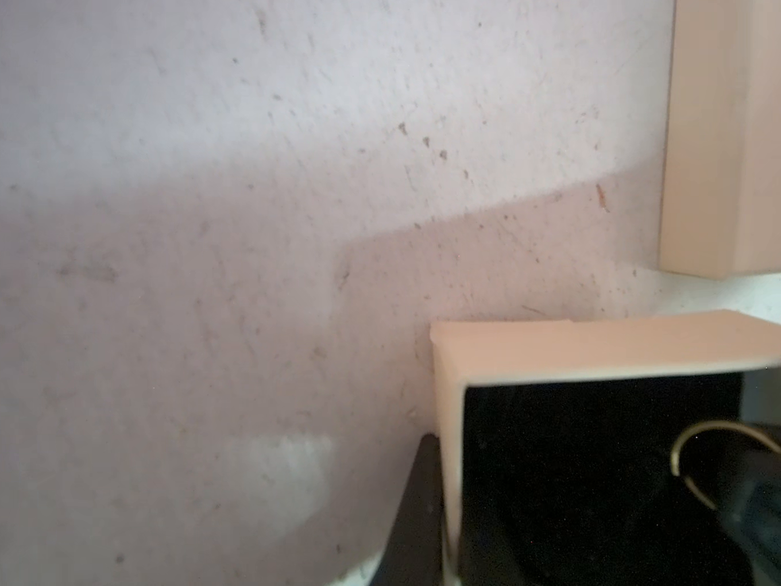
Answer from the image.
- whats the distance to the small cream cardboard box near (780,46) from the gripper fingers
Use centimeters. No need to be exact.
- 14 centimeters
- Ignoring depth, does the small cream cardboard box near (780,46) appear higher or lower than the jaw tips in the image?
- higher
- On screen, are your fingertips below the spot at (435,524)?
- no
